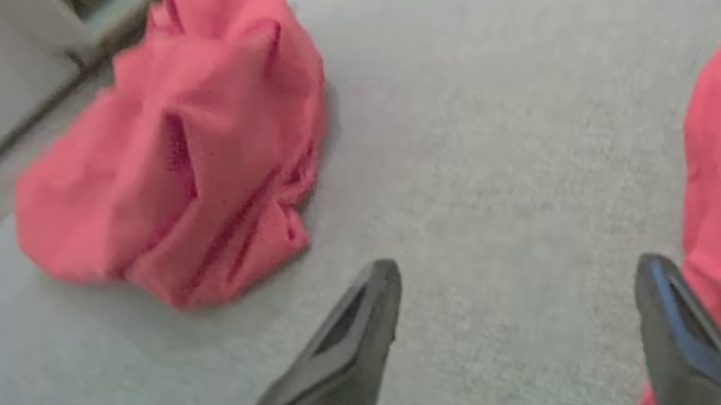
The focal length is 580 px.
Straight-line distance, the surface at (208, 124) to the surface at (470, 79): 4.5 inches.
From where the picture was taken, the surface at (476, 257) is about 7.6 inches away.
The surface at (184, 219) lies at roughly 9.3 inches from the camera.
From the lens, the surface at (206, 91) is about 9.1 inches away.
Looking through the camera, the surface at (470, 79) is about 10.6 inches away.
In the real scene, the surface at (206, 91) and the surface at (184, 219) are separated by 1.9 inches, point to point.
